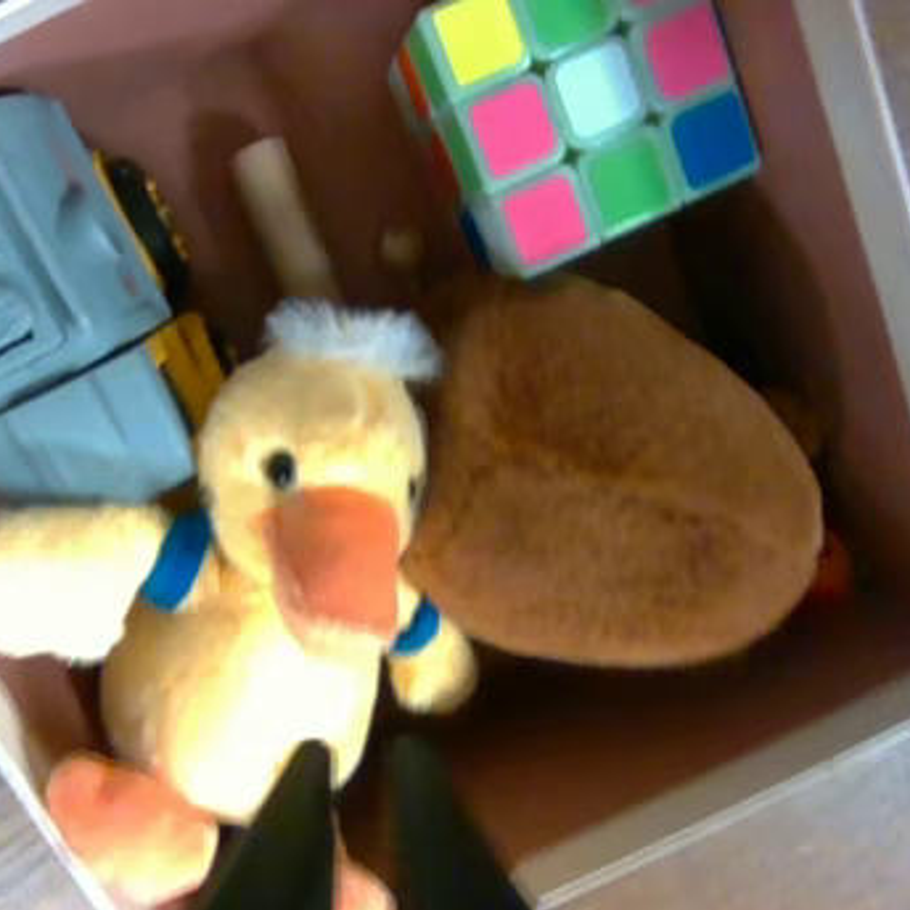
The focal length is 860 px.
Operator: In a mirrored, selfie-style preview of this shot, which way from the brown plush at (617,540) is the yellow plush at (242,670): left or right?
[a] left [b] right
Robot: b
Operator: If the box drawn around the brown plush at (617,540) is expanded until it covers the yellow plush at (242,670) too, which vertical edge of the box stays where it was, the right or left one?
[a] left [b] right
Robot: b
